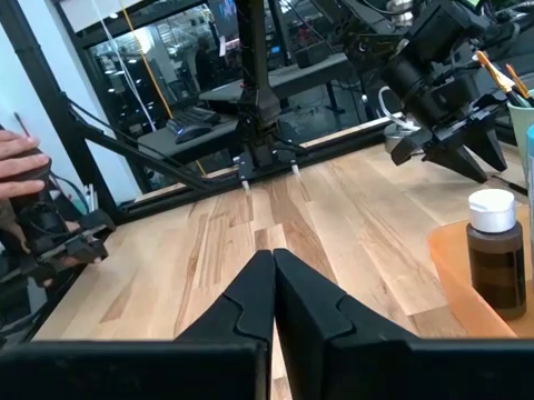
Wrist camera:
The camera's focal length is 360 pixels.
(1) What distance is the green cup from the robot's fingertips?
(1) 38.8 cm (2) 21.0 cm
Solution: 1
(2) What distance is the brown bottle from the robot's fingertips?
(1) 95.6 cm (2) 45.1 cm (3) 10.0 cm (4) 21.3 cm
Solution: 4
